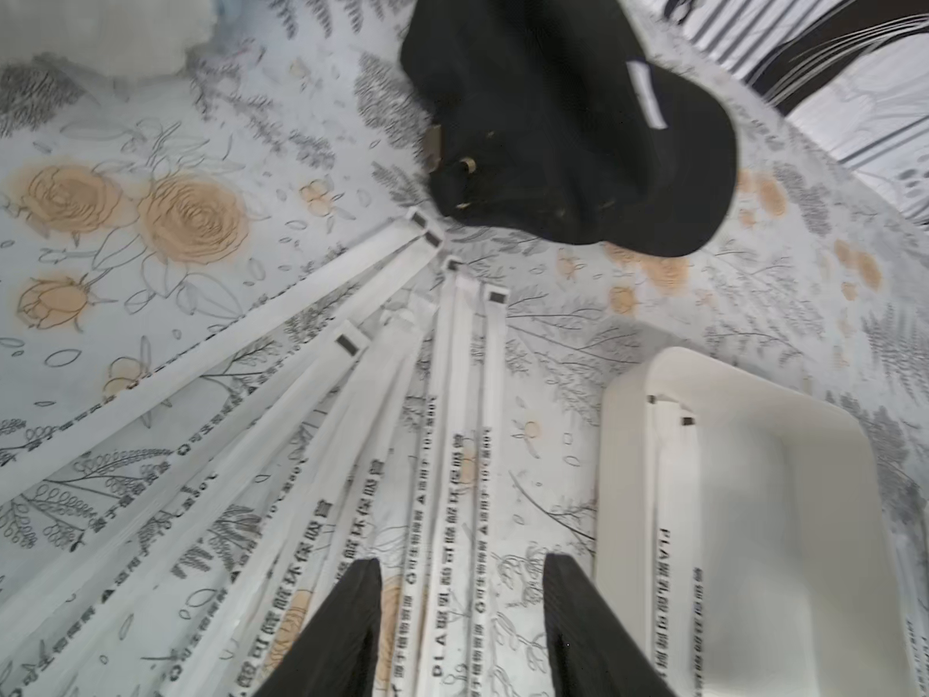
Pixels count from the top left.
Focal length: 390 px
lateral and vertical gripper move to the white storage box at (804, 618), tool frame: 0.211 m to the right / 0.154 m down.
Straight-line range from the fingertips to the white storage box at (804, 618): 0.273 m.
